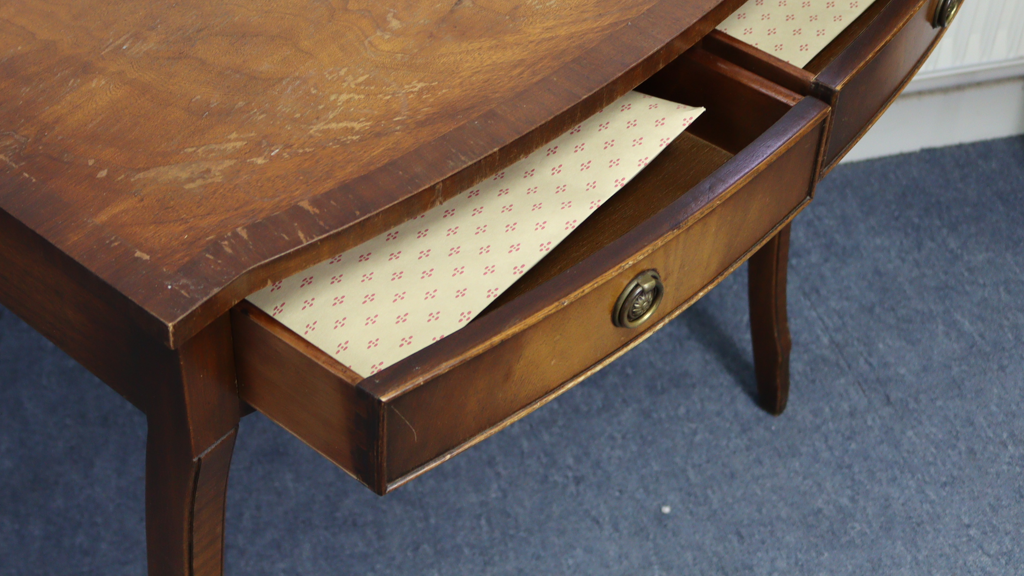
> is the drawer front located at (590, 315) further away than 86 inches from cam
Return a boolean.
False
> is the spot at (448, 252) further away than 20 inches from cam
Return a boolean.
True
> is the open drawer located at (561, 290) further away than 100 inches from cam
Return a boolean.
False
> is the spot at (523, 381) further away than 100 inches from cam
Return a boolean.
False
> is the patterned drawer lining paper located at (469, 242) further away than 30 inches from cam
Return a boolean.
True
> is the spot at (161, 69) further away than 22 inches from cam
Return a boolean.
True
